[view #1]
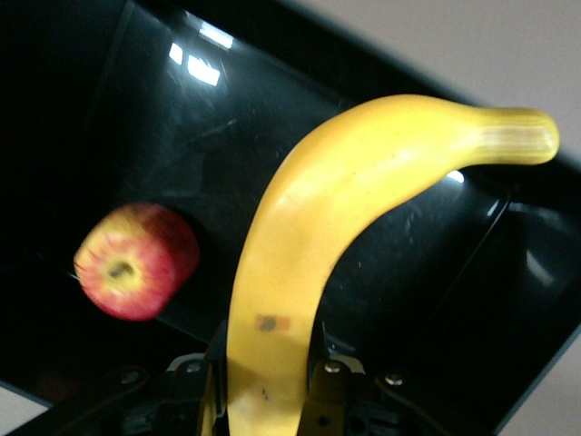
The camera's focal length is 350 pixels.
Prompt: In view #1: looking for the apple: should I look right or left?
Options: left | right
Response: left

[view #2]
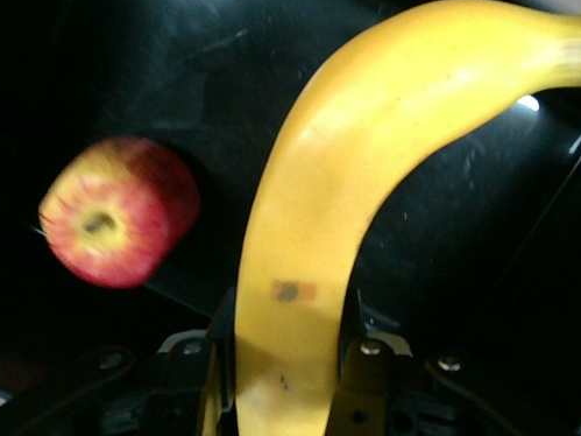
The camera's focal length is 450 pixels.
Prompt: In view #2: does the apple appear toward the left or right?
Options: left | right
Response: left

